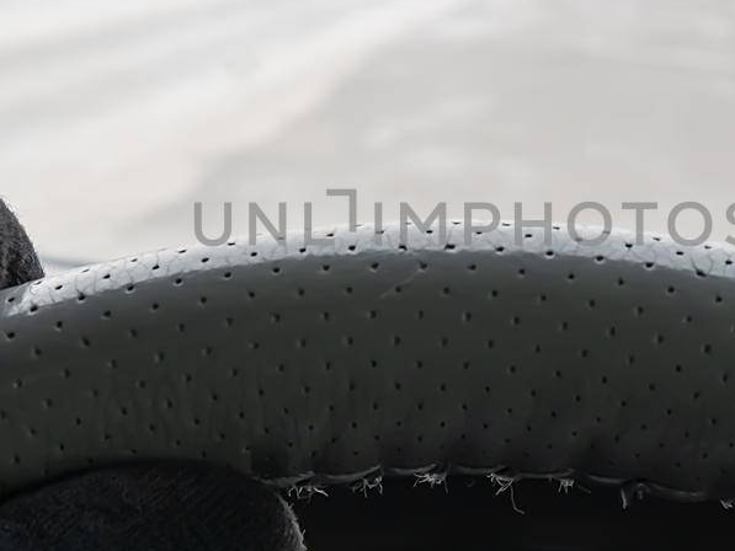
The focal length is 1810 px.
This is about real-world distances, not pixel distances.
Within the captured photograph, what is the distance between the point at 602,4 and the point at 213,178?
1407 centimetres

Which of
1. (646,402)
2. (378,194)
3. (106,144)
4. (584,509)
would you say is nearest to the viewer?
(646,402)

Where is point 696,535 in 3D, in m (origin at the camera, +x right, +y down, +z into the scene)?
(0.32, 0.25, 1.74)

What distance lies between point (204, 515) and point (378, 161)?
8.04m

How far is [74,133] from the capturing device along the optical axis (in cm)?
1078

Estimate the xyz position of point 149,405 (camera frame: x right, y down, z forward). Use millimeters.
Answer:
(-150, 90, 1265)

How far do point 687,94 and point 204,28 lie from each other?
8379 mm

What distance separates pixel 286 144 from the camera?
10.1m

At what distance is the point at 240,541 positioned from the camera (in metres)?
1.28

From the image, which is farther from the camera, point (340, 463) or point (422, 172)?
point (422, 172)

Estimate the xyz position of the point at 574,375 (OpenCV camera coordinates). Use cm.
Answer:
(14, 7, 124)

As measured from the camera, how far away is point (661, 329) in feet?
4.02

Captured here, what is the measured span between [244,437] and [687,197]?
22.6 feet

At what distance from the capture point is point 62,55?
52.9ft

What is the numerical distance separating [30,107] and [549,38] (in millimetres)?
6200

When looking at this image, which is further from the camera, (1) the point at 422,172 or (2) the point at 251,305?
(1) the point at 422,172

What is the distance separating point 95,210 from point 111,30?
11.5 metres

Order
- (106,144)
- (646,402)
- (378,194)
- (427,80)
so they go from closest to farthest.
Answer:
1. (646,402)
2. (378,194)
3. (106,144)
4. (427,80)

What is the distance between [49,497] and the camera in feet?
4.12

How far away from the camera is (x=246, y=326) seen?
1261 millimetres

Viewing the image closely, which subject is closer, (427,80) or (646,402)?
(646,402)

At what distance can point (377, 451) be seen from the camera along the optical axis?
1298 mm

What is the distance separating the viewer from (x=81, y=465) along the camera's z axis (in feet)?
4.19
